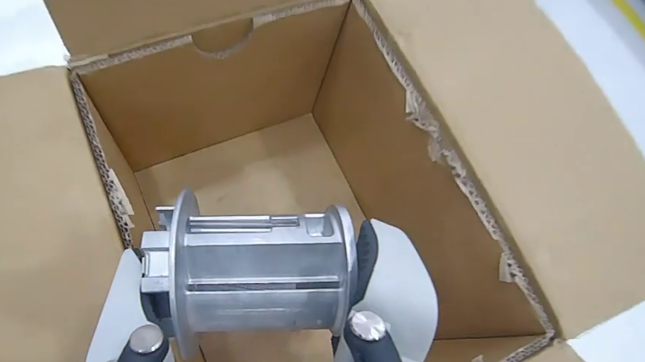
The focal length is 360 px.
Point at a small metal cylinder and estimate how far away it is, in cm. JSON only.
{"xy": [229, 273], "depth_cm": 10.6}
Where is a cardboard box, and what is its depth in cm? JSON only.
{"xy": [233, 66], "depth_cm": 30.9}
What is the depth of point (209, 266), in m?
0.106
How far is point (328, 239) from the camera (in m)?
0.108
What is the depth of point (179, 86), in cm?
30.4
